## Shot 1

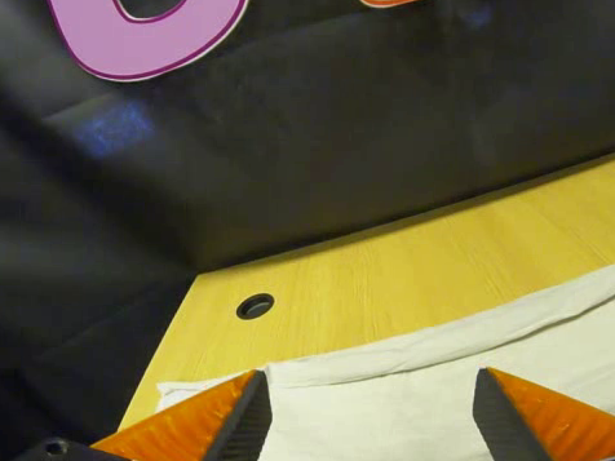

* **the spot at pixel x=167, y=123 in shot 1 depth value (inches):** 19.0
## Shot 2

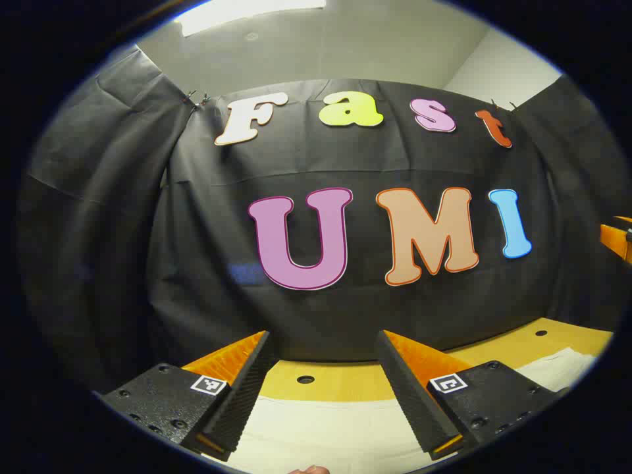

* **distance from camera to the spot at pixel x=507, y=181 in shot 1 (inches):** 20.9
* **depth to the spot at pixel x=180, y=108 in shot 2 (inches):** 24.3
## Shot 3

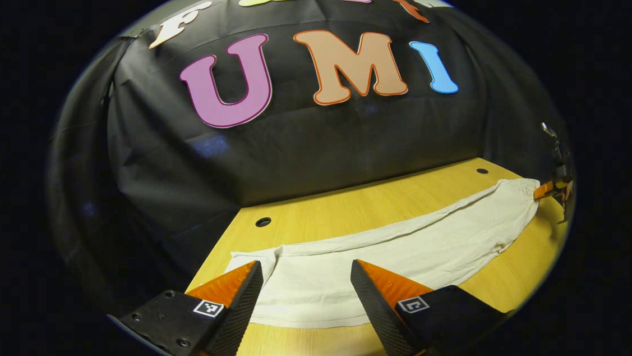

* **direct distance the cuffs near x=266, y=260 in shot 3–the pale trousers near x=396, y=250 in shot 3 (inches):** 10.6
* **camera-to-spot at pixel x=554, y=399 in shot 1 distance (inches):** 4.0
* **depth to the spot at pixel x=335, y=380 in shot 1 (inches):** 13.4
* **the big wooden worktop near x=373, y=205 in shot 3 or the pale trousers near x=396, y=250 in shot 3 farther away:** big wooden worktop
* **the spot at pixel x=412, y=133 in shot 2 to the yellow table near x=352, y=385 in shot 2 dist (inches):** 36.5
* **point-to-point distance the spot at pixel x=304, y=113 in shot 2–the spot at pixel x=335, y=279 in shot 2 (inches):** 24.7
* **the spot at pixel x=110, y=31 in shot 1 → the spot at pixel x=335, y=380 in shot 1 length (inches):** 19.5
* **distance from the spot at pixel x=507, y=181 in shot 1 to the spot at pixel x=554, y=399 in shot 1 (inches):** 19.6
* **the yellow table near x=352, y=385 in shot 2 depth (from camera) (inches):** 17.7
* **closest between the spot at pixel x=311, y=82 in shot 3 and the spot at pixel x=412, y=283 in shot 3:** spot at pixel x=412, y=283 in shot 3
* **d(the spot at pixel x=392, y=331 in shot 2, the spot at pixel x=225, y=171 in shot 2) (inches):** 30.1
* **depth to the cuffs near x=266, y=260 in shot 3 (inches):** 13.3
